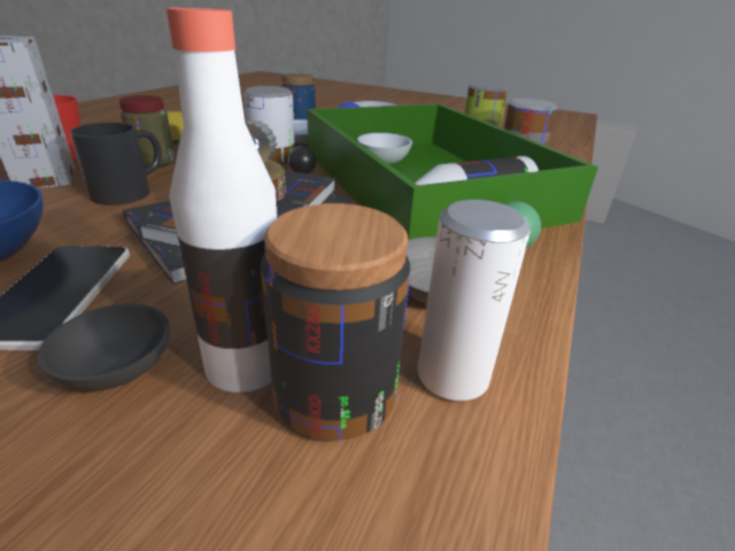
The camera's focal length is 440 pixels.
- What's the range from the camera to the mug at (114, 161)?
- Maybe 21.3 in.
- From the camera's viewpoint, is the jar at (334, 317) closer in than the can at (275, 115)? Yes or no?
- yes
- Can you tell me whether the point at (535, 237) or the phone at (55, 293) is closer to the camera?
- That's the phone at (55, 293).
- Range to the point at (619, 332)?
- The camera is 68.9 in from the point at (619, 332).
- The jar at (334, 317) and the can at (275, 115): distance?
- That's roughly 21.3 in.
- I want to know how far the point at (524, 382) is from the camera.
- Estimated at 13.1 in.
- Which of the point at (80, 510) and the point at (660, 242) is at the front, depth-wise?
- The point at (80, 510) is nearer.
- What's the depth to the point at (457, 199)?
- Roughly 19.2 in.
